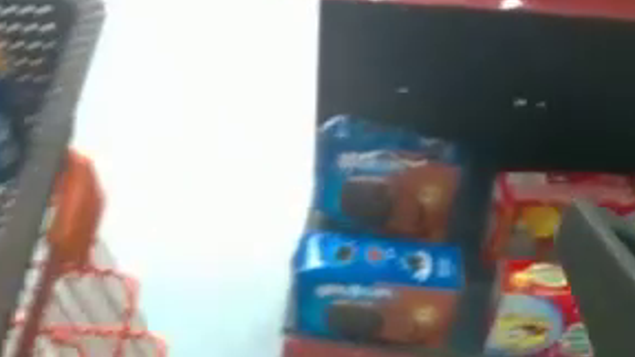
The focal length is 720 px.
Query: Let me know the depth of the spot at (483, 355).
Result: 64.3 cm
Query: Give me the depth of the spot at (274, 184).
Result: 145.3 cm
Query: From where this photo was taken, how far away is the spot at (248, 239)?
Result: 136.9 cm
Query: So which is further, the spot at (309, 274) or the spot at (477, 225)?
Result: the spot at (477, 225)
